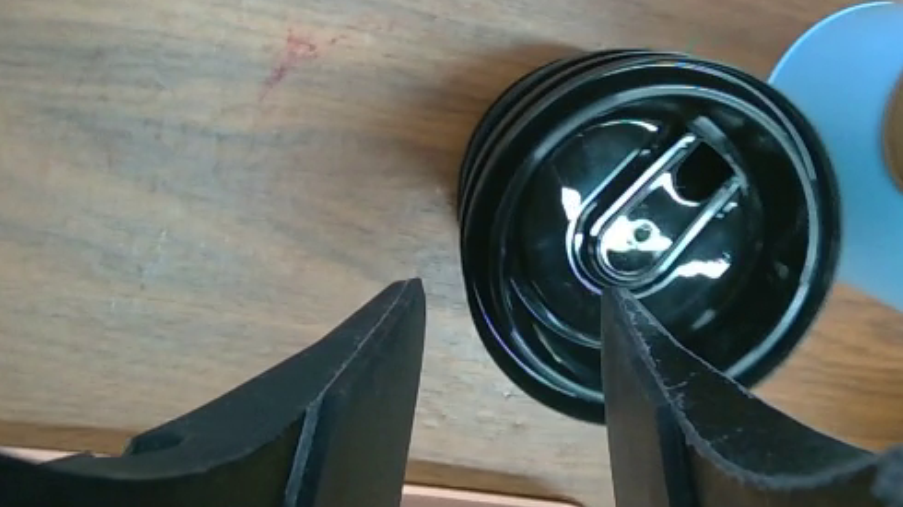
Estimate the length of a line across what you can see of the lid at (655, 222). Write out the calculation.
True span ≈ 8.9 cm
Endpoints: (465, 267), (831, 181)
Span in pixels = √((831 − 465)² + (267 − 181)²) = 376 px
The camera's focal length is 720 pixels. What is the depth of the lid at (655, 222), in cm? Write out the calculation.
Depth = focal length × true span / span in pixels = 720 × 8.9 / 376 = 17.0 cm
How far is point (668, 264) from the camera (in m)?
0.178
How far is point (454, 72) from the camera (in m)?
0.230
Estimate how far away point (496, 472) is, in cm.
26.0
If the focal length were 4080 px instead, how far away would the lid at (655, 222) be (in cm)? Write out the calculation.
Depth = focal length × true span / span in pixels = 4080 × 8.9 / 376 = 96.6 cm
